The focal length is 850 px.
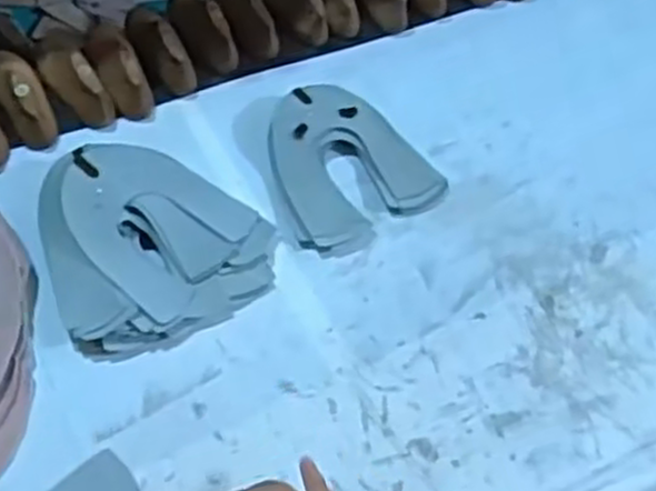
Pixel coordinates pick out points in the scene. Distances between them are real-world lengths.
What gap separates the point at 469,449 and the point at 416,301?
148 millimetres

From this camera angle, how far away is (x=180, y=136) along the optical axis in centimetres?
89.7

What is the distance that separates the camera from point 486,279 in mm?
837

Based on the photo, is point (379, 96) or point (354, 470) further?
point (379, 96)

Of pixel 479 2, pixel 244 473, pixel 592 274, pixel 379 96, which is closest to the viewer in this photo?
pixel 244 473

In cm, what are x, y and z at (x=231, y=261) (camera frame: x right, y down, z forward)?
(-9.0, 1.5, 79.2)

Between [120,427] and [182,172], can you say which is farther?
[182,172]

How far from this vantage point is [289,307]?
0.800 metres

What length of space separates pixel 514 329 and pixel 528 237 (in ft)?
0.375

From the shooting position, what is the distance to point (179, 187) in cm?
80.3

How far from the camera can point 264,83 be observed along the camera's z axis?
3.099 feet

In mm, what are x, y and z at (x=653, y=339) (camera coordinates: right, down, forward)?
(308, 89, 824)

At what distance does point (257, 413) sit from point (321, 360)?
0.078 m

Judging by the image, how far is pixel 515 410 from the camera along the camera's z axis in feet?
2.519

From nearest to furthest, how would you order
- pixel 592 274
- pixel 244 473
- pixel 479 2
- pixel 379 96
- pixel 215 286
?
pixel 244 473 → pixel 215 286 → pixel 592 274 → pixel 379 96 → pixel 479 2

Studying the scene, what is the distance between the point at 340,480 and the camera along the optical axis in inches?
28.04

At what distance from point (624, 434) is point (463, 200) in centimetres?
27.5

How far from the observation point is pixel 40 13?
1.152m

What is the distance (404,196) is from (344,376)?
0.217m

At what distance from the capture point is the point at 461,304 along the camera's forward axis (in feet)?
2.688

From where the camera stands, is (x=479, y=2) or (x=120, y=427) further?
(x=479, y=2)

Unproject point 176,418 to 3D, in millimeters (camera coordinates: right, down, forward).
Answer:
(-129, 147, 722)

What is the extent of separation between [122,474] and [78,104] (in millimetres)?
391
